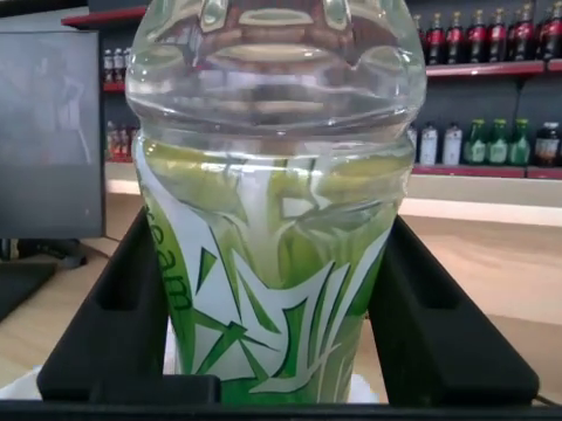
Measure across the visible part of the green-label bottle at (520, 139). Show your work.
Physical size ≈ 18.6 cm
Endpoints: (518, 165), (523, 119)
Apparent size = √((523 − 518)² + (165 − 119)²) = 46 px
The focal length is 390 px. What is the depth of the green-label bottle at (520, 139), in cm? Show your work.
Distance from the camera = focal length × physical size ÷ apparent size = 390 × 18.6 ÷ 46 = 157.7 cm
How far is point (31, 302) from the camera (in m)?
0.57
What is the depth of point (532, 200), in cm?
37.7
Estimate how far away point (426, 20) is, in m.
1.54
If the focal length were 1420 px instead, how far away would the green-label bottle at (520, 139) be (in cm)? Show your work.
Distance from the camera = focal length × physical size ÷ apparent size = 1420 × 18.6 ÷ 46 = 574.2 cm
